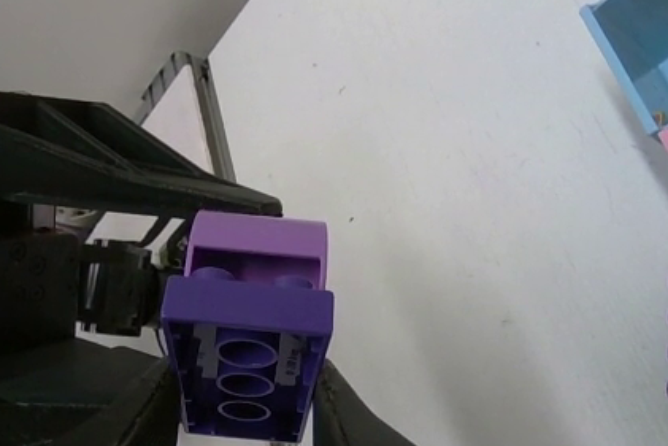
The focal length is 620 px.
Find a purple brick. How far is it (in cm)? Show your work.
Pixel: (248, 319)
Edges: (162, 319), (328, 334)
Span in the image = sqrt((328 - 162)^2 + (334 - 319)^2) = 167 px
True span ≈ 3.0 cm
Distance = focal length * true span / span in the image = 620 * 3.0 / 167 = 11.1 cm
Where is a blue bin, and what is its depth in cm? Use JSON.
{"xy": [664, 23], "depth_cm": 29.4}
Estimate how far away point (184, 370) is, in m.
0.133
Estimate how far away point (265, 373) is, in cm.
13.5
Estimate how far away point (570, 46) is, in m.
0.362
